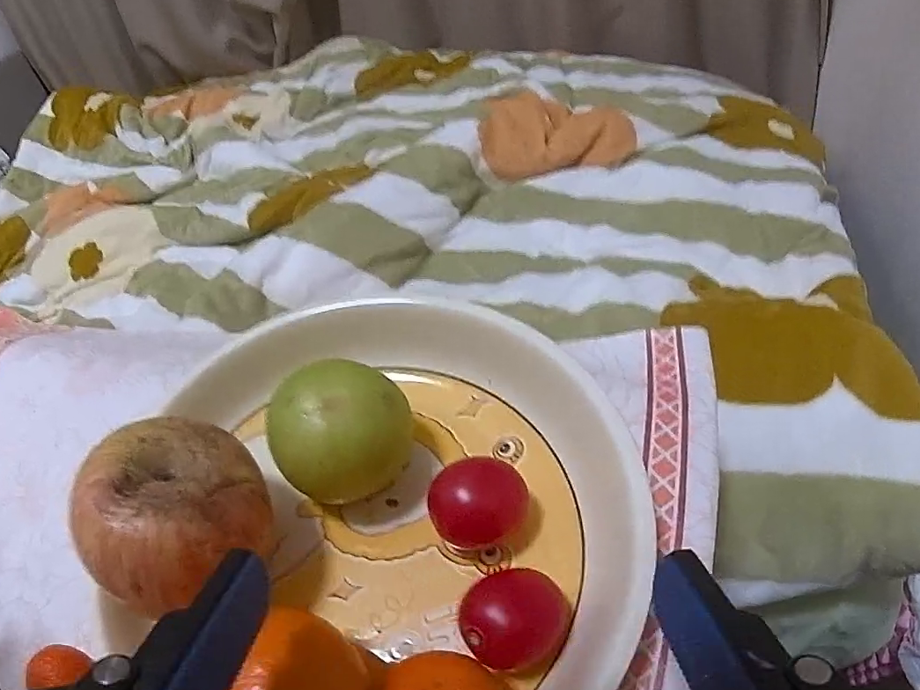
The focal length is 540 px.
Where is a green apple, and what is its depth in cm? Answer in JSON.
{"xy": [340, 428], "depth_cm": 16.7}
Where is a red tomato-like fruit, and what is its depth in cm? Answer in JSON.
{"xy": [516, 619], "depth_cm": 14.4}
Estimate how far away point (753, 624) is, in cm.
7.6
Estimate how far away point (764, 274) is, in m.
0.49
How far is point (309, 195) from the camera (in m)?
0.63
